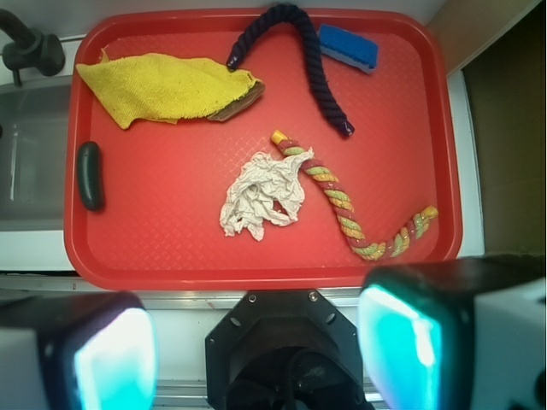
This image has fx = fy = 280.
Q: Compute the depth of the point at (341, 272) in camera coordinates.
(A) 27.9 centimeters
(B) 60.1 centimeters
(C) 13.0 centimeters
A: A
Q: Depth of the point at (107, 245) from the viewer?
(A) 28.7 centimeters
(B) 19.4 centimeters
A: A
Q: Can you tell if the point at (172, 309) is more than 40 centimeters away from the camera?
(A) Yes
(B) No
A: B
Q: Give me the depth of the point at (462, 134).
(A) 14.8 centimeters
(B) 63.9 centimeters
(C) 30.8 centimeters
A: C
Q: depth from camera for the point at (348, 38)
(A) 57.0 centimeters
(B) 109.6 centimeters
(C) 29.7 centimeters
(D) 210.8 centimeters
A: C
Q: How much distance lies between the point at (348, 38) and the point at (341, 272), point to point?
(A) 212.3 centimeters
(B) 24.9 centimeters
(C) 50.9 centimeters
(D) 103.9 centimeters
A: B
Q: Find out if the point at (108, 45) is farther than 20 centimeters from the camera
(A) No
(B) Yes
A: B
